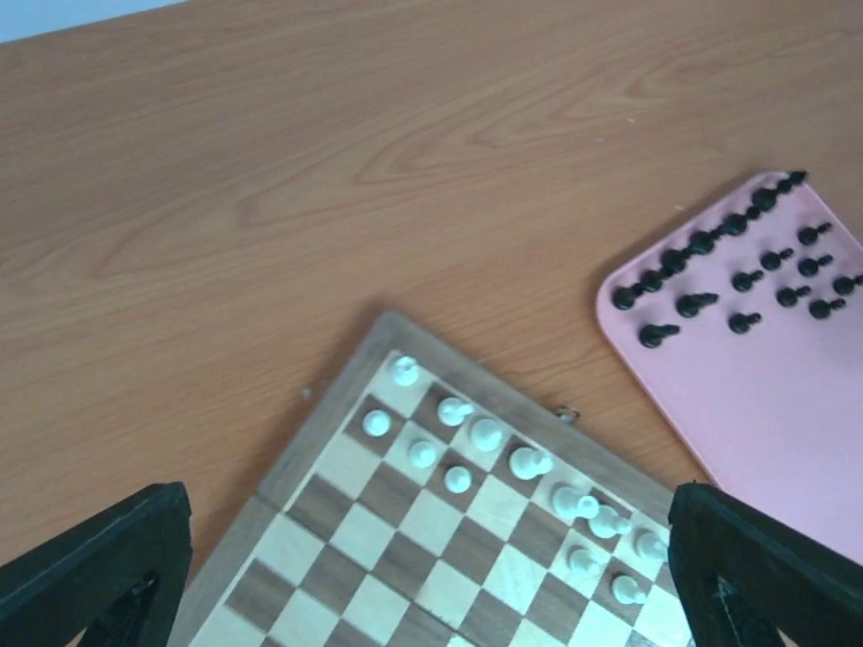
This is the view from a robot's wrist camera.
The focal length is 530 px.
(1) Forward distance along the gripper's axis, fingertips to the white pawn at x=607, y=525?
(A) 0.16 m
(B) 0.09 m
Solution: A
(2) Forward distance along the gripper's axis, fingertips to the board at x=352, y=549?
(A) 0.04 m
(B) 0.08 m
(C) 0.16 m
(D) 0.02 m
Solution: C
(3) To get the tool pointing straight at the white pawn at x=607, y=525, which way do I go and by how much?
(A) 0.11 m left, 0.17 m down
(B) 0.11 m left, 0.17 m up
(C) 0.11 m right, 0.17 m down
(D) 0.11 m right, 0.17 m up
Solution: C
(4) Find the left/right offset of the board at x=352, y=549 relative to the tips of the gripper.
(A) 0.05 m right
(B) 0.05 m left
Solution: B
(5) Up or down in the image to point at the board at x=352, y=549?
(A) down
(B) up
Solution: A
